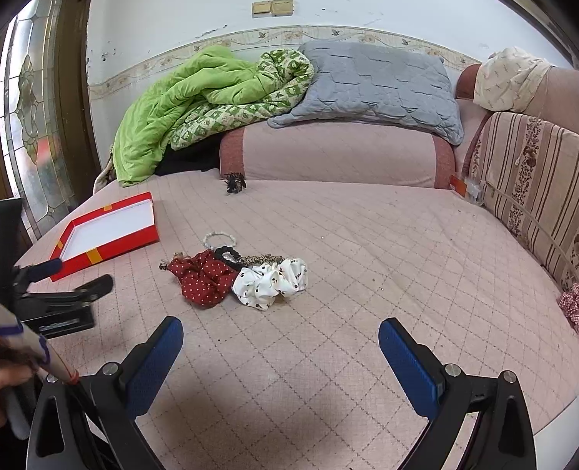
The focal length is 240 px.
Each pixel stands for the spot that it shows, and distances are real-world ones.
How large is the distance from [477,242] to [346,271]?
0.330m

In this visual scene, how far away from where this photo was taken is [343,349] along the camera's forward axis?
218mm

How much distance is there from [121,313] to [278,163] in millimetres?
599

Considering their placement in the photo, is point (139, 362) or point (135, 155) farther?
point (135, 155)

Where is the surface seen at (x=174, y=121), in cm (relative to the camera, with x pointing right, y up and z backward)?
(-41.9, 42.8, -72.8)

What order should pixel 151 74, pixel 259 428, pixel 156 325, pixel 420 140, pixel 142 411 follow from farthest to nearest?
pixel 151 74, pixel 420 140, pixel 156 325, pixel 259 428, pixel 142 411

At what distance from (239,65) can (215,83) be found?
0.130m

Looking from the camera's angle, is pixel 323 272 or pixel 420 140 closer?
pixel 323 272

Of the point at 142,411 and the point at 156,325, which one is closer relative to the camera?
the point at 142,411

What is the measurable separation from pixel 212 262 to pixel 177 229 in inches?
8.09

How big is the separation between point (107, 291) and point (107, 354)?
0.319 feet

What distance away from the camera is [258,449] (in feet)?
0.430

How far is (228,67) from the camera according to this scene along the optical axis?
2.224 feet

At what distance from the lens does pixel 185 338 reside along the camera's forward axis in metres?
0.225

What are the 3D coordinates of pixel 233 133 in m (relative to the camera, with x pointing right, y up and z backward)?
(-0.180, 0.340, -0.716)

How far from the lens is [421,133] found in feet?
2.138

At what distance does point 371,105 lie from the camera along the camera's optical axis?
24.73 inches

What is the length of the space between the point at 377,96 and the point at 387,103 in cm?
3.9

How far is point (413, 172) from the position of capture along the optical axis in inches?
26.19

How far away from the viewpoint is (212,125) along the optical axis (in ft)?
2.273

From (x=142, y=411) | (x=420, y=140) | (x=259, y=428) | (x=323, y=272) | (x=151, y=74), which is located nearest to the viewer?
(x=142, y=411)

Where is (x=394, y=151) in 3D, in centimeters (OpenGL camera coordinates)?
(32.9, 26.6, -65.6)

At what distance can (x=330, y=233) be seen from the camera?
423 millimetres
